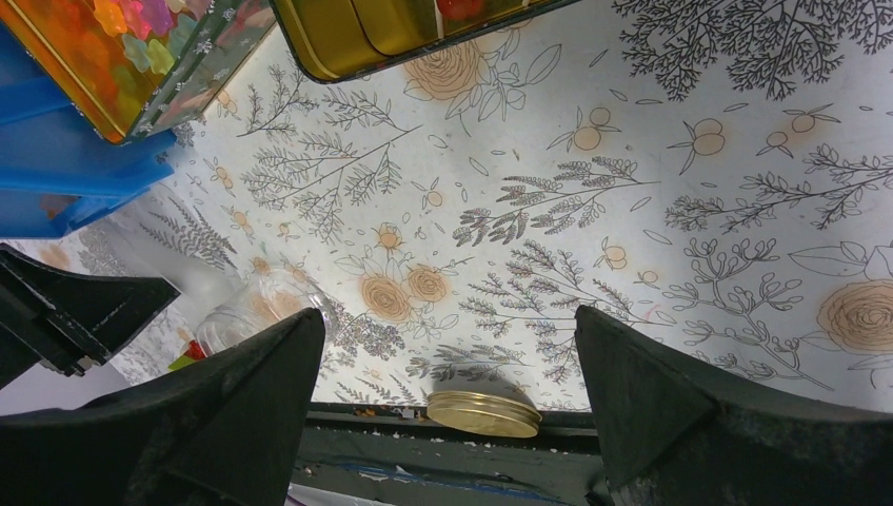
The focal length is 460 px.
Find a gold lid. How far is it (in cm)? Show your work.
Pixel: (478, 413)
Opposite edges: (427, 407), (540, 421)
Size in the image = sqrt((540 - 427)**2 + (421 - 407)**2) = 114 px
True size ~ 8.0 cm
Distance from the camera = focal length * true size / size in the image = 460 * 8.0 / 114 = 32.3 cm
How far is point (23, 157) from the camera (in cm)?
24.4
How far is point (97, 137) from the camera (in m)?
0.277
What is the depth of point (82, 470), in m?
0.054
